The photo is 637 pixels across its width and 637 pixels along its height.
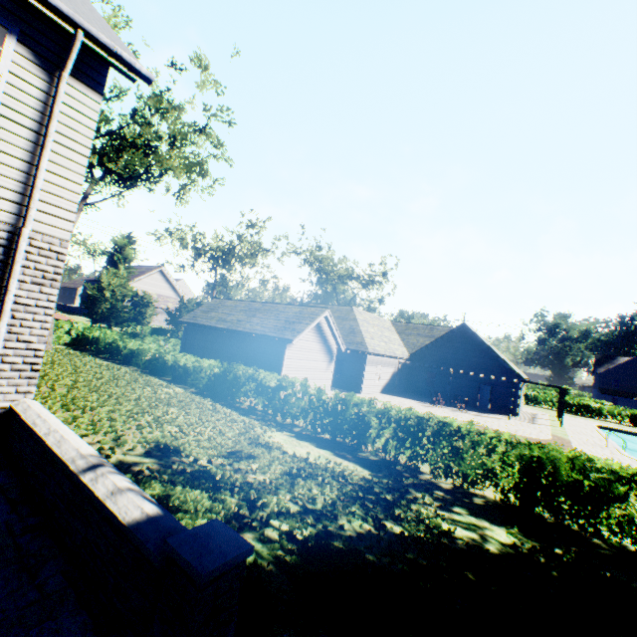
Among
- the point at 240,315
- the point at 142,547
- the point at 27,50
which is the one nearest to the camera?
the point at 142,547

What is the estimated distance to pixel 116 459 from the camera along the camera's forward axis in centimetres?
547

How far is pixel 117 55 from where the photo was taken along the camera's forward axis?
17.8ft

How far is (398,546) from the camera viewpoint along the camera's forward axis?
17.0 feet

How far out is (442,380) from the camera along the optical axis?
104 feet

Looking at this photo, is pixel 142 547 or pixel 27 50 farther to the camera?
pixel 27 50

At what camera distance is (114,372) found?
15414mm

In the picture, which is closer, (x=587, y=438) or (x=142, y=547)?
(x=142, y=547)

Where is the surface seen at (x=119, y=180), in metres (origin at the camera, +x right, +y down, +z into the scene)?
(-16.68, -11.58, 26.75)

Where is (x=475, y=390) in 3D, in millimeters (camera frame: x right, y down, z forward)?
(14719, 6776, 29906)

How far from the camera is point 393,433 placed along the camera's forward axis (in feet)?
36.9

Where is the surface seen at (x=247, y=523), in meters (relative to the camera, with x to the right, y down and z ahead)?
(-0.97, 2.78, 4.33)

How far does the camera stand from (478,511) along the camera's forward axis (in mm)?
7973

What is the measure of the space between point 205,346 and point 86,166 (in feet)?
57.3

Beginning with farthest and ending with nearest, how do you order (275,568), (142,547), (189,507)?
(189,507), (275,568), (142,547)

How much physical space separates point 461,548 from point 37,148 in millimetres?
9866

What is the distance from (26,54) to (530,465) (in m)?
12.9

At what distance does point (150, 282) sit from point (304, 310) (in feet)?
157

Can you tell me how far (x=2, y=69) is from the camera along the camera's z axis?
182 inches

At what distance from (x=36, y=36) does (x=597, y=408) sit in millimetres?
53190

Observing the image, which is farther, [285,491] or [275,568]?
[285,491]

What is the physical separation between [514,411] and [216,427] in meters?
27.8

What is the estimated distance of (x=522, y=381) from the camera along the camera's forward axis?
28172 millimetres
